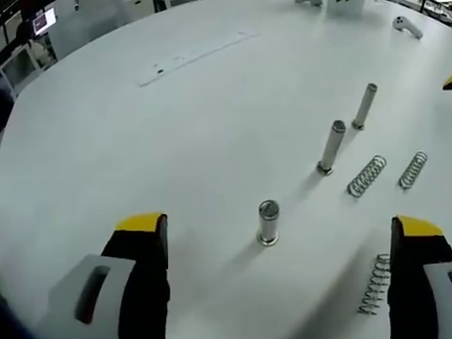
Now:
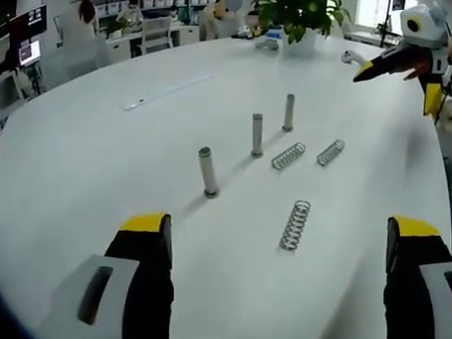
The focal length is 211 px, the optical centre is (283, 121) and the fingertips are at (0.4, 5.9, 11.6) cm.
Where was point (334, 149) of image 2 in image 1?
[416, 166]
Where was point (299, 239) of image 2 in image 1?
[380, 301]
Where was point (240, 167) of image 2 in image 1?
[302, 190]
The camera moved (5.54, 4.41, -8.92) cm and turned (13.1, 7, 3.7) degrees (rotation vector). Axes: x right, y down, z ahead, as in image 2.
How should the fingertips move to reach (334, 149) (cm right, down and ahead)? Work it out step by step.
In image 1: (416, 166)
Lens distortion: too large to triangulate
Depth by eye ≈ 28.1 cm
Right of the camera ≈ 7.0 cm
Down from the camera ≈ 3.8 cm
Offset = (right, down, depth) - fingertips = (7.0, 3.8, 28.1) - (0.4, 5.9, 11.6) = (6.6, -2.1, 16.5) cm
Between the fingers? no
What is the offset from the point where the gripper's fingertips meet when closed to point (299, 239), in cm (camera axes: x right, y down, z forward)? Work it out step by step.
In image 1: (380, 301)
Lens distortion: too large to triangulate
Depth by eye ≈ 16.9 cm
Right of the camera ≈ 1.5 cm
Down from the camera ≈ 10.7 cm
Offset = (right, down, depth) - fingertips = (1.5, 10.7, 16.9) - (0.4, 5.9, 11.6) = (1.1, 4.8, 5.3) cm
Between the fingers? no
